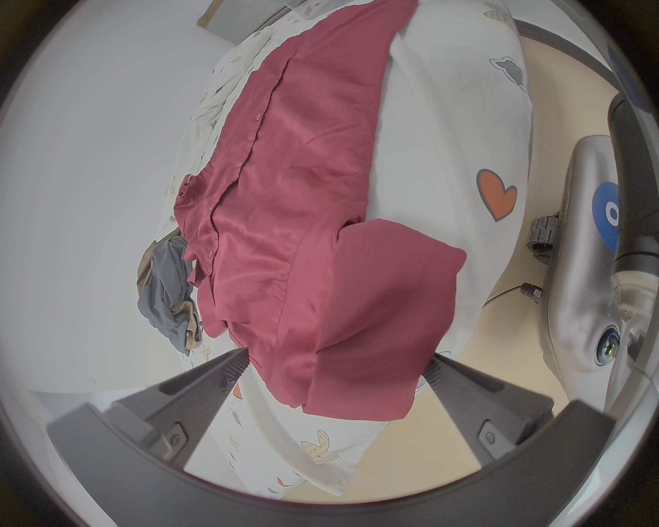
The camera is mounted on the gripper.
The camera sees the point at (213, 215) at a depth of 25.4 cm.
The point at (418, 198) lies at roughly 11.2 cm from the camera.
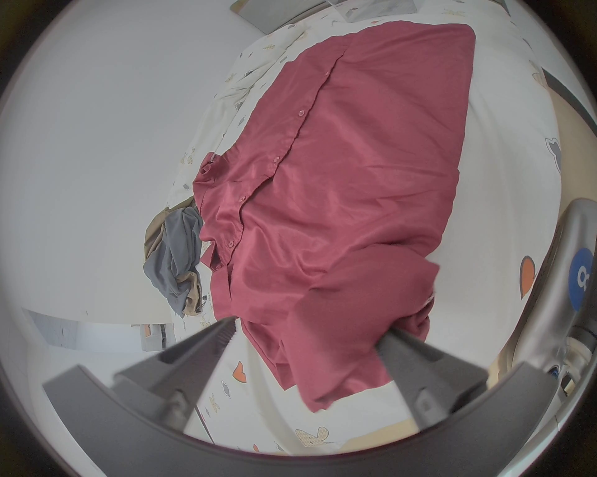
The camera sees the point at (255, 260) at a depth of 21.6 cm.
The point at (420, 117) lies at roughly 11.0 cm from the camera.
